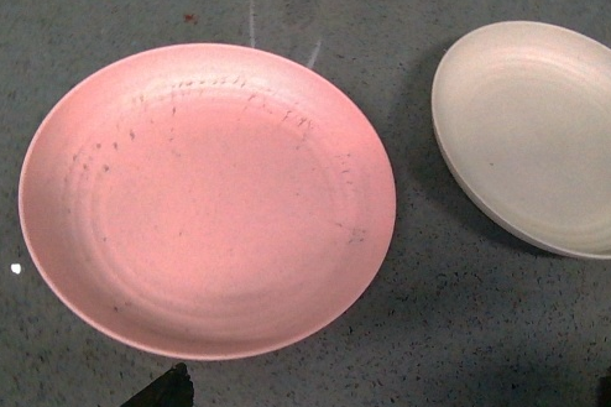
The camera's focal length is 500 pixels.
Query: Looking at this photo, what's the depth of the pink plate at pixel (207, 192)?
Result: approximately 33.5 cm
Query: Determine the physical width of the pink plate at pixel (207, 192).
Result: approximately 21.9 cm
